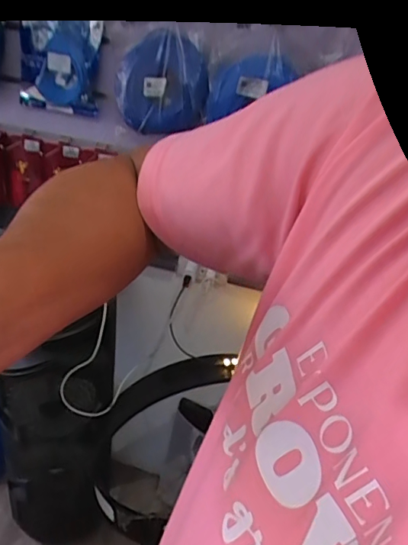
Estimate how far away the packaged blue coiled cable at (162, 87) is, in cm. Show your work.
Opposite edges: (162, 27), (162, 134)
Actual span ≈ 19.9 cm
Span in pixels = 134 - 27 = 107 px
Focal length ≈ 490 px
Depth = focal length * actual span / span in pixels = 490 * 19.9 / 107 = 91.1 cm
